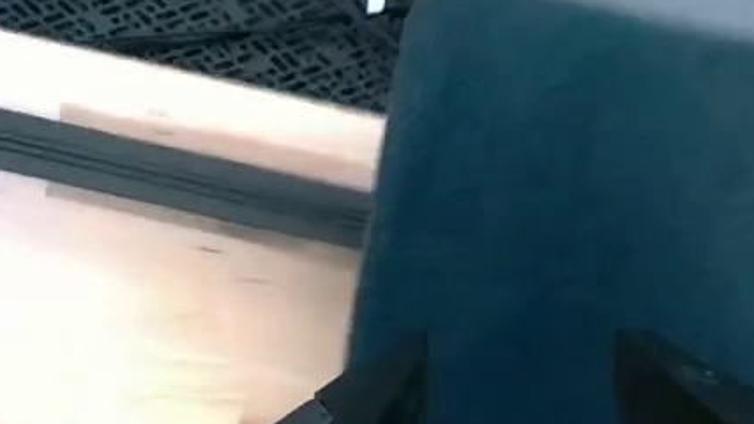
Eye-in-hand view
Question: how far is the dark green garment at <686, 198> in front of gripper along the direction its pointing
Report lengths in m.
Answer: 0.043 m along the approach axis.

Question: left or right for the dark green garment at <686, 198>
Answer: Right, that's it.

